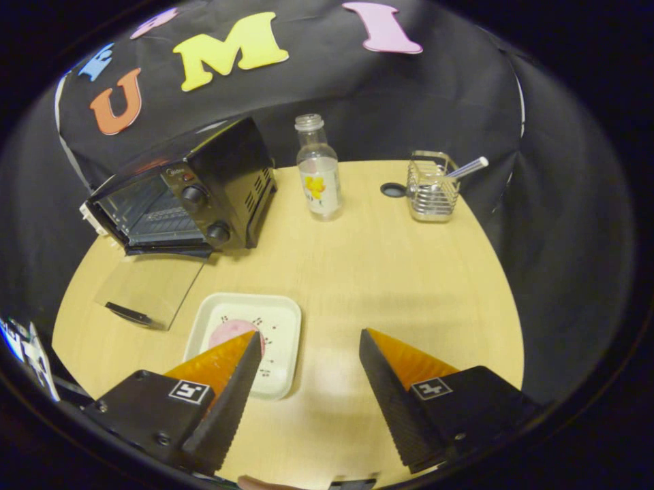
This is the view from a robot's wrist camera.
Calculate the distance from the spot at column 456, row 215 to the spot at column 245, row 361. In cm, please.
about 41.0 cm
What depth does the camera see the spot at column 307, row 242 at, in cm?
about 35.7 cm
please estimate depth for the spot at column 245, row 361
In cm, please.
about 9.6 cm
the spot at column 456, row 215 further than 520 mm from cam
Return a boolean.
false
